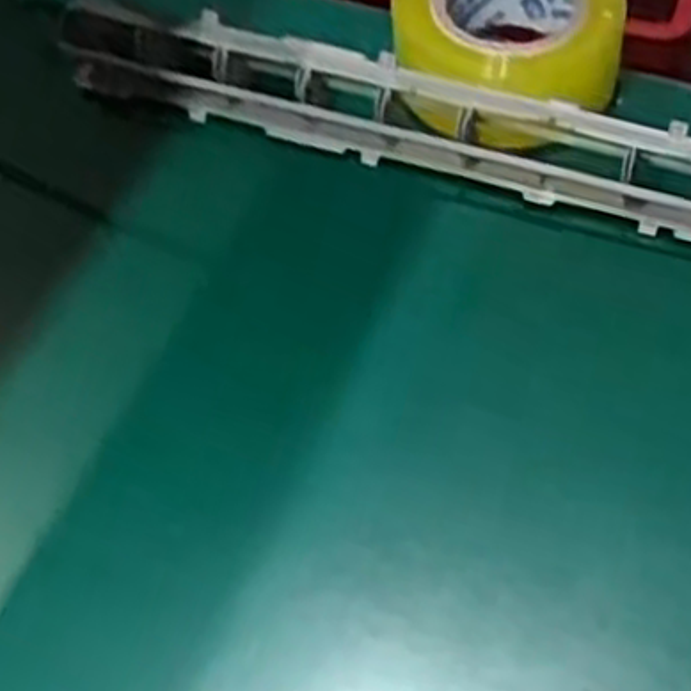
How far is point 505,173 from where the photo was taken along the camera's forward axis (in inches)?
26.03

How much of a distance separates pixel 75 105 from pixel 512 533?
1.225 ft

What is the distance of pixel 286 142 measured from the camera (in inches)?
28.04

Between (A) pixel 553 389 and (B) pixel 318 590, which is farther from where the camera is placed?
(A) pixel 553 389

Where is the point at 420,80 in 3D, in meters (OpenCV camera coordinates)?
(0.041, -0.141, 0.660)

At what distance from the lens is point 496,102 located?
652mm

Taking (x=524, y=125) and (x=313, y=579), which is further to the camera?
(x=524, y=125)

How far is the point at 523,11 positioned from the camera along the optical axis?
0.75m

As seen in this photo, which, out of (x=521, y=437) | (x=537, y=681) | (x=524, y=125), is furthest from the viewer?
(x=524, y=125)

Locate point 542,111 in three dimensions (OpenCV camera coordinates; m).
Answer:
(0.105, -0.124, 0.643)

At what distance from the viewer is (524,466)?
58.6 centimetres

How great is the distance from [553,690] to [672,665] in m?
0.05

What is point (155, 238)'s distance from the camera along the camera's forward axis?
683mm

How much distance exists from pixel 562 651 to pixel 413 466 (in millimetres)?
119

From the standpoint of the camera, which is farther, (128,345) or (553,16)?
(553,16)

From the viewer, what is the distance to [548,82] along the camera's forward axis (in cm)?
66.4

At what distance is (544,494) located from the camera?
57.6 centimetres

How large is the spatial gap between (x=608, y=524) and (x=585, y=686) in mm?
82

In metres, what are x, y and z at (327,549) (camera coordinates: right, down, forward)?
(-0.008, 0.096, 0.569)

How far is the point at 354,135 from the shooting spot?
26.95 inches

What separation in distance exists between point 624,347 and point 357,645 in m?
0.21

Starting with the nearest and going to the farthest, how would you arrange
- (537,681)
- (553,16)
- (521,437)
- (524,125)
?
1. (537,681)
2. (521,437)
3. (524,125)
4. (553,16)

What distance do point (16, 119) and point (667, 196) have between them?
374 mm
